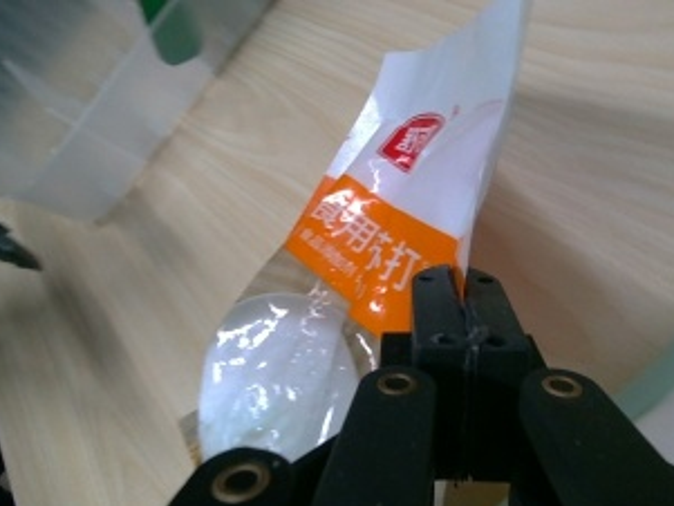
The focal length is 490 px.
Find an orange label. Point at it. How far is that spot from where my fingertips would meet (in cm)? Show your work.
Where the fingertips would meet: at (440, 306), depth ≈ 11.2 cm
Orange label: at (359, 240), depth ≈ 16.3 cm
Forward = object depth − fingertip depth = 16.3 − 11.2 = 5.1 cm
Right of the fingertips ≈ -2.3 cm
Down from the fingertips ≈ -1.8 cm
Distance = √(forward² + right² + down²) = √(5.1² + (-2.3)² + (-1.8)²) = 5.9 cm
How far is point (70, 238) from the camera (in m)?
0.344
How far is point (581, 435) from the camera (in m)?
0.060
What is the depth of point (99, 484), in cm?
23.9
